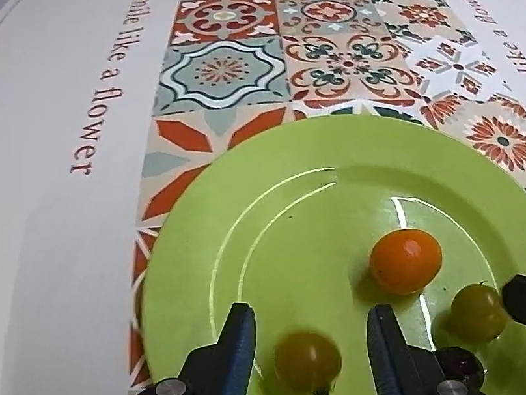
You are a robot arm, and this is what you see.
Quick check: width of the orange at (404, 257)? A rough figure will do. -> Around 0.03m, I'd say.
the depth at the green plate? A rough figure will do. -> It's about 0.21m away.
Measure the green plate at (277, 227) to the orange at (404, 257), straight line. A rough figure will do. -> I get 0.07m.
